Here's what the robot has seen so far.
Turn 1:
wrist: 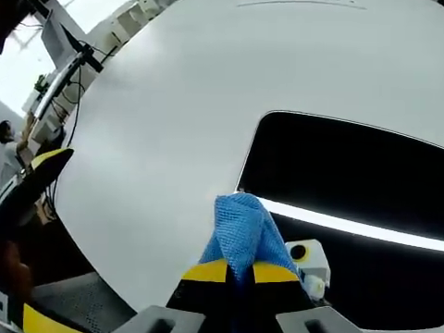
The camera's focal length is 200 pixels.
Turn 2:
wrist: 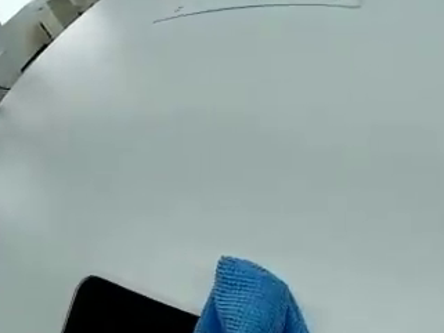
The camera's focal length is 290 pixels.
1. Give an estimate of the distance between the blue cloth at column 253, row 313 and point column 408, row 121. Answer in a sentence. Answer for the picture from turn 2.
The direct distance between the blue cloth at column 253, row 313 and point column 408, row 121 works out to 17.4 cm.
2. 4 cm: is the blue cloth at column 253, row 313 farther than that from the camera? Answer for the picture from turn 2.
yes
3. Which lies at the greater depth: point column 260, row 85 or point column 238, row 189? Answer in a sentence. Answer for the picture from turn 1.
Out of point column 260, row 85 and point column 238, row 189, the one further from the camera is point column 260, row 85.
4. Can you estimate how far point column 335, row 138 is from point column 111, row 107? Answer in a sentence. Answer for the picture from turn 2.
The vector from point column 111, row 107 to point column 335, row 138 has a length of 23.6 cm.
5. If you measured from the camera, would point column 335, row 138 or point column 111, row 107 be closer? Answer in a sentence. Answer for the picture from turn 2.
Of point column 335, row 138 and point column 111, row 107, the one in front from the camera's view is point column 335, row 138.
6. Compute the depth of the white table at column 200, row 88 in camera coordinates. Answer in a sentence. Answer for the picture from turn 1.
The white table at column 200, row 88 is at a depth of 24.4 cm.
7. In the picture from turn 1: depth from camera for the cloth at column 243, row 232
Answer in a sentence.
The camera sees the cloth at column 243, row 232 at a depth of 10.4 cm.
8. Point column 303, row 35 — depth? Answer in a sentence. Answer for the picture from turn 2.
Measured from the camera, point column 303, row 35 is 28.0 cm away.
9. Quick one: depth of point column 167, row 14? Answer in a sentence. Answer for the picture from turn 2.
Along the camera's viewing axis, point column 167, row 14 is 44.2 cm out.
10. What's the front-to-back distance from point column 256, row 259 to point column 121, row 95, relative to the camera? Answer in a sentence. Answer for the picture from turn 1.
Along the optical axis, point column 121, row 95 is offset behind point column 256, row 259 by 23.5 cm.
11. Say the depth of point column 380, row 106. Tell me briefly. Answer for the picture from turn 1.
Point column 380, row 106 sits 14.2 cm from the camera.
